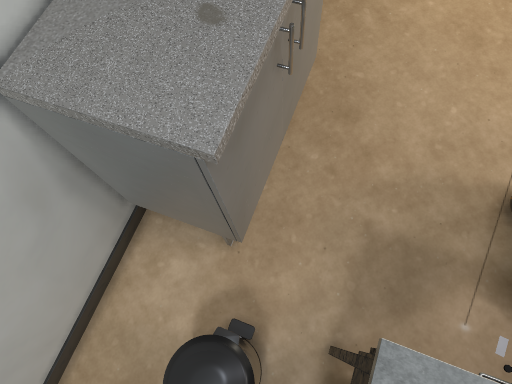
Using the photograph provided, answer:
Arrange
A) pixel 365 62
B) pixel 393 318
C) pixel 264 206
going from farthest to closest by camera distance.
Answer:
pixel 365 62
pixel 264 206
pixel 393 318

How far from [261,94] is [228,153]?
0.687 ft

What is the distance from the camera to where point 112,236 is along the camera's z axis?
135.9cm

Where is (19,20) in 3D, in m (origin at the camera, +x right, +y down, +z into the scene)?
(-0.500, -0.362, 0.747)

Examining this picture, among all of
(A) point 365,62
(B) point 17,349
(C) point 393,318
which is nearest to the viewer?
(B) point 17,349

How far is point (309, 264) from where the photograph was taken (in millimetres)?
1396

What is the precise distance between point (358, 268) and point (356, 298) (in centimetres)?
11.4

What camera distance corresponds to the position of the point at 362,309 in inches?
52.04

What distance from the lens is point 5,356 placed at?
1019mm

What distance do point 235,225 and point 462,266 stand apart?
2.984 ft

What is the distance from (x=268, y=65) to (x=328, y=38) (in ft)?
3.566

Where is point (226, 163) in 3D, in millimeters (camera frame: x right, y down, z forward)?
(-67, -65, 805)

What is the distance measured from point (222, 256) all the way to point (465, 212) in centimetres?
99.8

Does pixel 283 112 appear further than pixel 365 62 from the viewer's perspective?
No

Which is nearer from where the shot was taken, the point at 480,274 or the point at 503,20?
the point at 480,274

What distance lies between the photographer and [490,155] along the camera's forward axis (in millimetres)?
1510

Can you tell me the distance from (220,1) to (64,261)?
0.912 m

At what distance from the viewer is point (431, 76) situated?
167.5 cm

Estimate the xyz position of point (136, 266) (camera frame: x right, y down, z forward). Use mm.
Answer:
(-487, 304, 1441)

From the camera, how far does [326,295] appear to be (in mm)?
1349

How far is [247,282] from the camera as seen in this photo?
1387 mm

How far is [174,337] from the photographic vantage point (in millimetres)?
1332

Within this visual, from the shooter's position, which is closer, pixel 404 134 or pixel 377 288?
pixel 377 288
